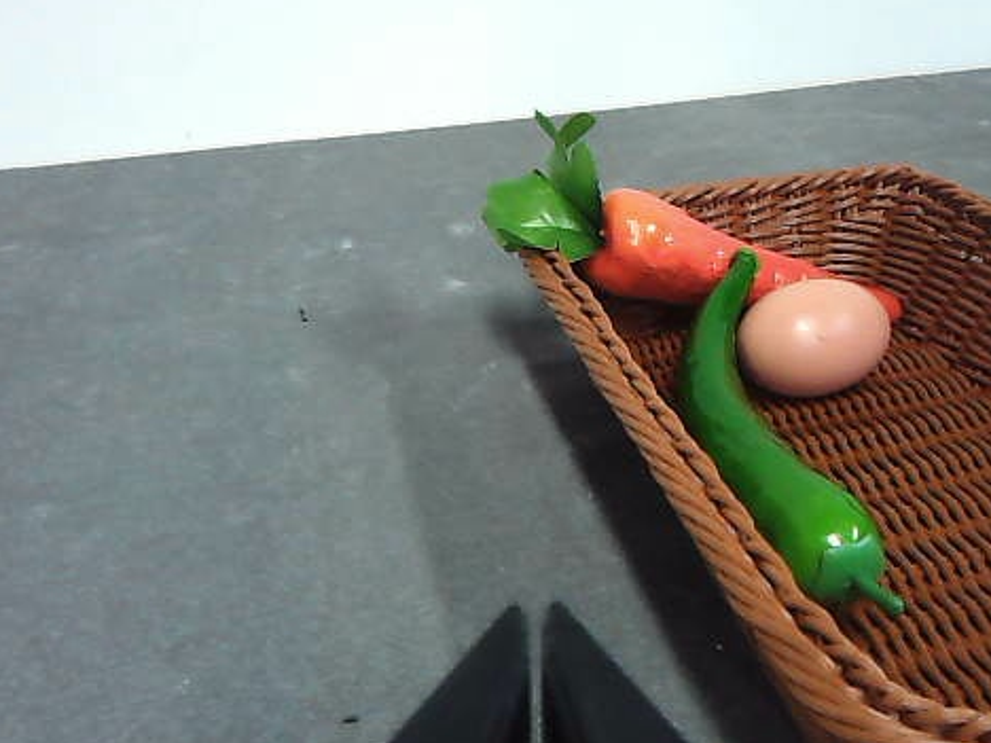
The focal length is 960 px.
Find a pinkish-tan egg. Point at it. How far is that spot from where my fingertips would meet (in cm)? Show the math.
Where the fingertips would meet: at (544, 630), depth ~ 12.3 cm
Pinkish-tan egg: at (809, 339), depth ~ 35.2 cm
Ahead = object depth - fingertip depth = 35.2 - 12.3 = 22.9 cm
Right of the fingertips ~ 9.9 cm
Down from the fingertips ~ -5.1 cm
Distance = sqrt(ahead**2 + right**2 + down**2) = sqrt(22.9**2 + 9.9**2 + (-5.1)**2) = 25.5 cm
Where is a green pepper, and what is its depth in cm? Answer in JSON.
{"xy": [824, 534], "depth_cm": 25.6}
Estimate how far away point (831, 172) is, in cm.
43.6
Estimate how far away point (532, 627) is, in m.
0.30
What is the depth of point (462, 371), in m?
0.43
